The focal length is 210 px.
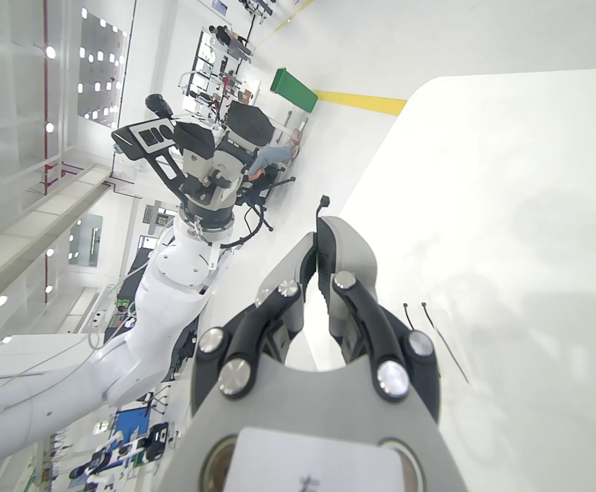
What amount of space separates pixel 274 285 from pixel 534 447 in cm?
30.4

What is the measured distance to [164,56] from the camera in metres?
5.843

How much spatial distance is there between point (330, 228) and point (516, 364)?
0.873ft

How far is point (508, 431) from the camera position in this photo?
0.208m

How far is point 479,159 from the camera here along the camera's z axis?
0.291 meters

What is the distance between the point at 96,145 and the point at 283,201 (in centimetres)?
725.8

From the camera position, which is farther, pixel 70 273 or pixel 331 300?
pixel 70 273

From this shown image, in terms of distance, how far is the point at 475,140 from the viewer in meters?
0.302

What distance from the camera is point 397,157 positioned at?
410 mm

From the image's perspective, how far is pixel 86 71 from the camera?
5348mm

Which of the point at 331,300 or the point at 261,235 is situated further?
the point at 261,235

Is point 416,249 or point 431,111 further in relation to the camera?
point 431,111

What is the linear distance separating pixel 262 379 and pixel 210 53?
8254 mm

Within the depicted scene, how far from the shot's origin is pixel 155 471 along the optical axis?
3.797 meters

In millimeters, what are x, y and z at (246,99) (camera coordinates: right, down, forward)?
(-780, -1457, 2309)

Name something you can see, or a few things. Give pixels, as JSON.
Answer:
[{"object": "zip tie", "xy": [323, 201]}]

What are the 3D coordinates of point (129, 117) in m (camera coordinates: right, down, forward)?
(-5.390, -3.257, 5.997)

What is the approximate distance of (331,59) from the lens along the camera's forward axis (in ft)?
7.657
